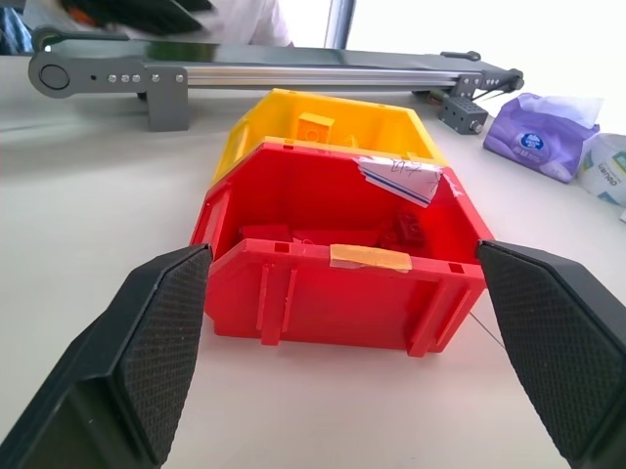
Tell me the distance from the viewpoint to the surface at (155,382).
Around 6.5 centimeters.

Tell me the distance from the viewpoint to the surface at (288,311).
Around 21.1 centimeters.

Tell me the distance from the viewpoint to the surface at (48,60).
Around 35.0 centimeters.

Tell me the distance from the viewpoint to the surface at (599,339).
Around 6.1 centimeters.

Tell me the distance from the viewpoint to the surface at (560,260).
Around 7.7 centimeters.

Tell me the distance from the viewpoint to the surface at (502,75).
Around 67.1 centimeters.

